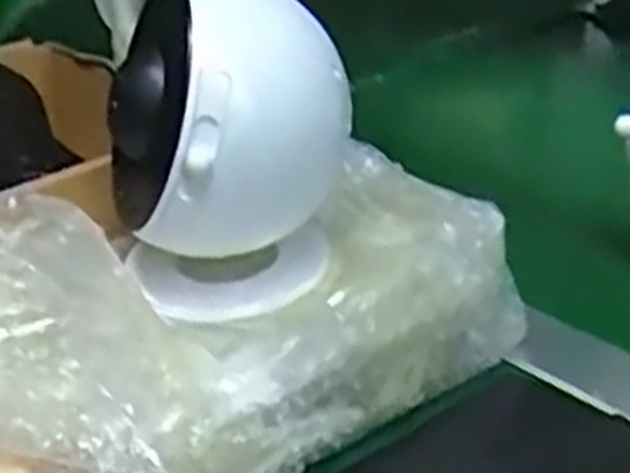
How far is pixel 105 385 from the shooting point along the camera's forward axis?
1.129 ft

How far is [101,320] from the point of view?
0.372 m

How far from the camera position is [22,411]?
353 mm

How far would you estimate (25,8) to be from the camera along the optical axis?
1.283 m

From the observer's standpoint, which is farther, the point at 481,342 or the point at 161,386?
the point at 481,342

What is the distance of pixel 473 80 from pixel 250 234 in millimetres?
678

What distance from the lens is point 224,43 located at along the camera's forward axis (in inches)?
14.95

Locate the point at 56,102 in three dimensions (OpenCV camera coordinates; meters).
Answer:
(-0.168, -0.087, 0.707)

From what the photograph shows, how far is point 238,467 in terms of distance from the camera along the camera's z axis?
33.5 centimetres

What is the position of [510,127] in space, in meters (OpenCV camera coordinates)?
(0.188, -0.104, 1.058)

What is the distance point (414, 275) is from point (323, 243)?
6.5 centimetres

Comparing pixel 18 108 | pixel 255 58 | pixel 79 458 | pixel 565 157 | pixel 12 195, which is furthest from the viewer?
pixel 565 157

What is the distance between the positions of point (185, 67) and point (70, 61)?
0.347 meters

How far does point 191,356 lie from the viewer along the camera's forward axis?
0.400 metres

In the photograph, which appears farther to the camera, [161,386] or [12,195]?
[12,195]

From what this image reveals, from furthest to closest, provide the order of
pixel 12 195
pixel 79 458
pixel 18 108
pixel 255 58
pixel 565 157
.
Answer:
1. pixel 565 157
2. pixel 18 108
3. pixel 12 195
4. pixel 255 58
5. pixel 79 458

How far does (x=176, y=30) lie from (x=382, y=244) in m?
0.120

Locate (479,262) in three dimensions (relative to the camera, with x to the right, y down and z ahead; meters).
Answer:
(0.064, 0.010, 0.428)

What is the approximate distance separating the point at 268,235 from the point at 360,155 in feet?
0.301

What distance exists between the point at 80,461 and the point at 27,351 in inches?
2.08

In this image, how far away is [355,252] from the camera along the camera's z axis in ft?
1.478

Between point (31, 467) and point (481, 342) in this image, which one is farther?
point (481, 342)

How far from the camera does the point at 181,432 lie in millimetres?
338
